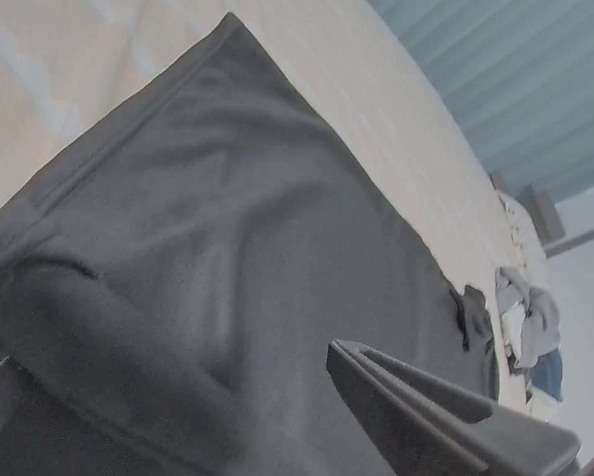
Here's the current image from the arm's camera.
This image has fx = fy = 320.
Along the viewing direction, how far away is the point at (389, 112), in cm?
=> 48.4 cm
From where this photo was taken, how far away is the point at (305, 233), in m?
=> 0.204 m
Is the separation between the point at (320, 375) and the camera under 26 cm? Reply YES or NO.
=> YES
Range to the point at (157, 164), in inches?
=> 5.3 in
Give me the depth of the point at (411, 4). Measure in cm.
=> 122.1 cm
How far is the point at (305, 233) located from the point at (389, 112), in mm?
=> 363 mm
